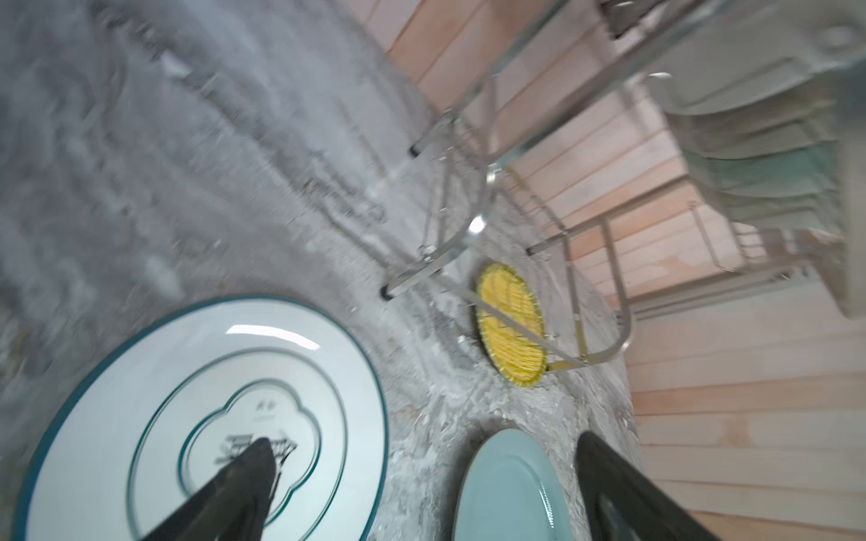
* **fingertip closer (the yellow woven plate located at (x=518, y=357) or the white plate located at (x=248, y=369)):** white plate
* **Image vertical correction to aim the gripper at the grey-blue plate located at (x=512, y=500):** down
* **the grey-blue plate located at (x=512, y=500) depth along approach from fingertips (cm):** 14.9
